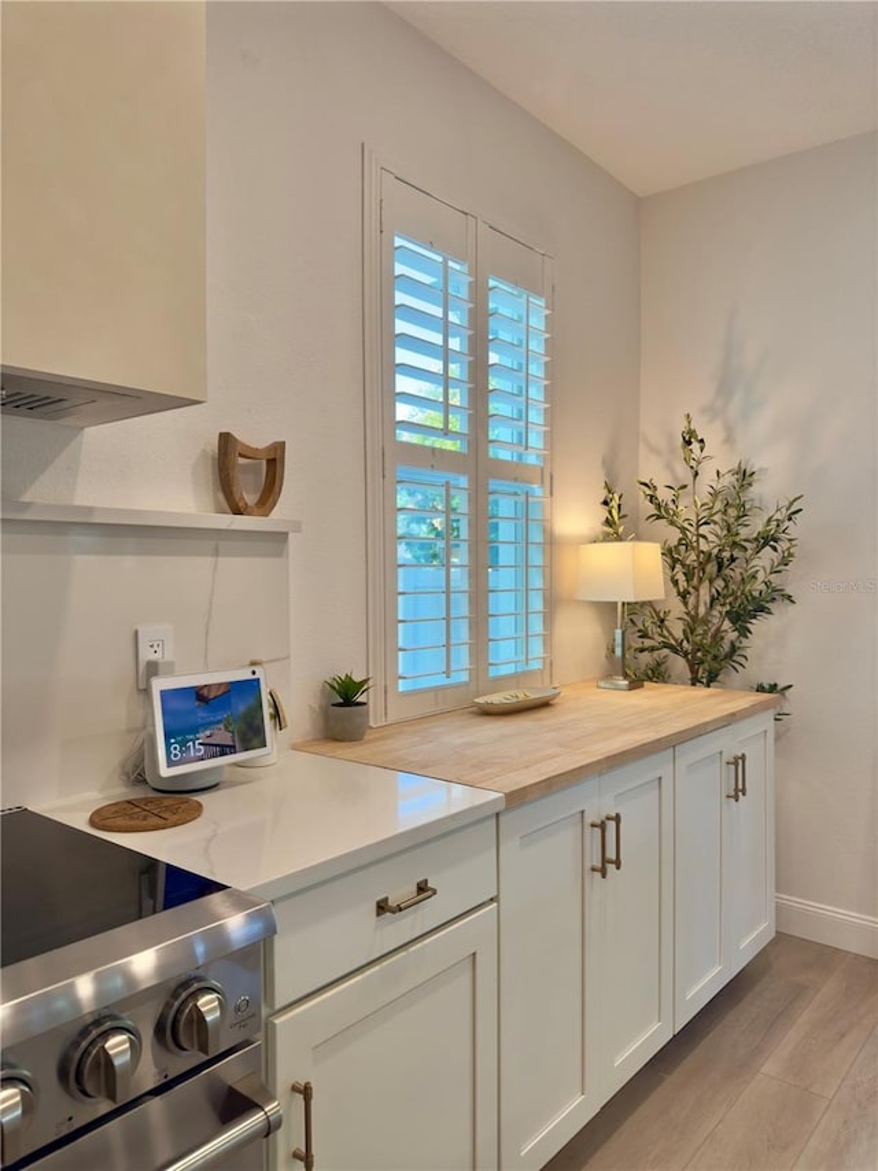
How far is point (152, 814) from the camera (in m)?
1.35
